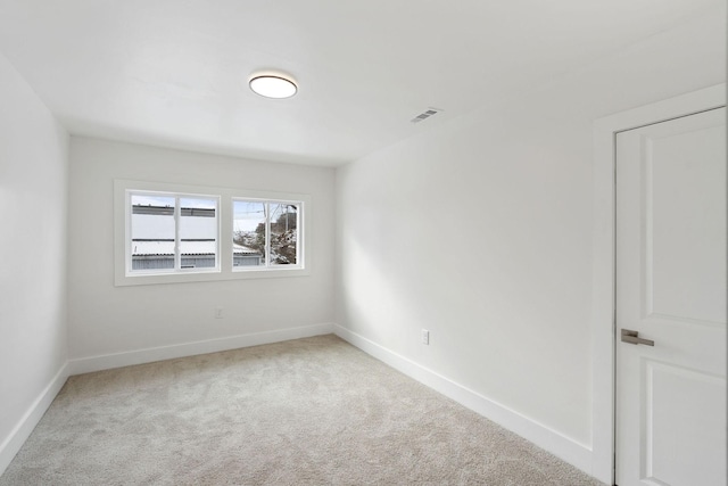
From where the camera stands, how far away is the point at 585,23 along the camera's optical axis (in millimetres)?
1698

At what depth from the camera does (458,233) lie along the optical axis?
117 inches

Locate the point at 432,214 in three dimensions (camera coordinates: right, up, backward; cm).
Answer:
(65, 27, -325)

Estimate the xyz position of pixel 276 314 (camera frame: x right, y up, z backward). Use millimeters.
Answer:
(-1168, -962, -4605)

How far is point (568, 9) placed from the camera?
1.61 m

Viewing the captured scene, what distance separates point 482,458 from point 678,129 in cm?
216

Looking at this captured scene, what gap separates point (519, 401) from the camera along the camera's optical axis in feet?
8.11

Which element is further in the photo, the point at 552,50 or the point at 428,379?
the point at 428,379

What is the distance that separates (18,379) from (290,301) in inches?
108

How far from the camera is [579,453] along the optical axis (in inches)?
82.2

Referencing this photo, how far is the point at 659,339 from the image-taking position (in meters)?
1.79

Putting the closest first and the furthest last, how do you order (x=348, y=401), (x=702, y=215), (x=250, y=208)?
(x=702, y=215), (x=348, y=401), (x=250, y=208)

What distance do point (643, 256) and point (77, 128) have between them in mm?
4593

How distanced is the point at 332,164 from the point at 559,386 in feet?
12.0

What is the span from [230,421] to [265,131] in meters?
2.55

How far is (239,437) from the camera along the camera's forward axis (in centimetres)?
240

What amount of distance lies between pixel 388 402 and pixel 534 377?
1.20 m

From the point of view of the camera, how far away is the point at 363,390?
3.15 metres

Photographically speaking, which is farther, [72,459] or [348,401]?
[348,401]

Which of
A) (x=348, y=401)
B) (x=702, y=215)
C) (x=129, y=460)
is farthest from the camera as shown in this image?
(x=348, y=401)

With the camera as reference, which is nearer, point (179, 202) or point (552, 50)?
point (552, 50)

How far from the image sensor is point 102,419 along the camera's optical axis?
103 inches

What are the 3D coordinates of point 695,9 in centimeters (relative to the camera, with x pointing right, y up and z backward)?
(154, 109, -160)
